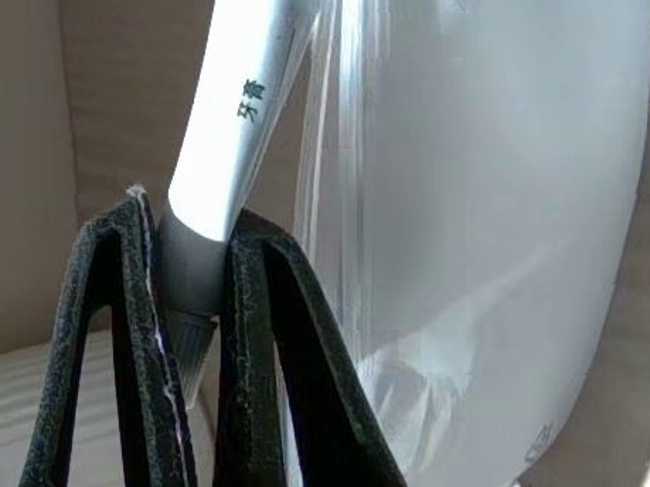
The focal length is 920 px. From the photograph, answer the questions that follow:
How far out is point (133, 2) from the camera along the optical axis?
13.81 inches

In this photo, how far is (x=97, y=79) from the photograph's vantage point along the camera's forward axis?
1.236 ft

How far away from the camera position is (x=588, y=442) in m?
0.238

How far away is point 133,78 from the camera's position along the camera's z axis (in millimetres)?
357

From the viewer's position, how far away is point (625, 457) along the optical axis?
9.17 inches

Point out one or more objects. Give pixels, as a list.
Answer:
- printed bag (473, 167)

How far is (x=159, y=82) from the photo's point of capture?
347 mm
